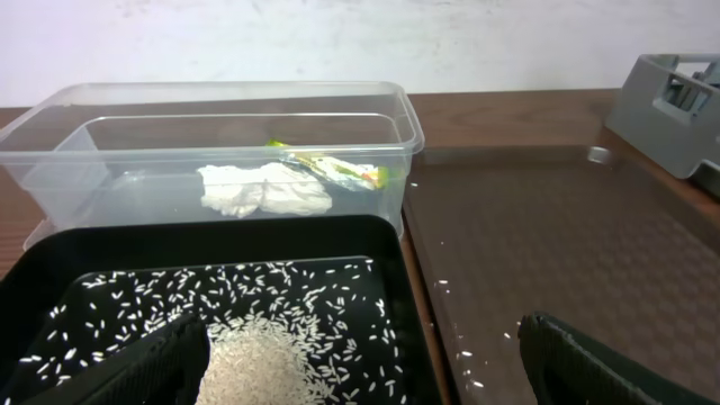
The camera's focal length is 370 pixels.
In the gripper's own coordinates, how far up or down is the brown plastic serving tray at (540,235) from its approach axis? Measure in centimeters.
11.0 cm down
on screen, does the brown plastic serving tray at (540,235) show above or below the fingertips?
above
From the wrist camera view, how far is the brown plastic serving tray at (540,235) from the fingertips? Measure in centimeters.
30.7 cm
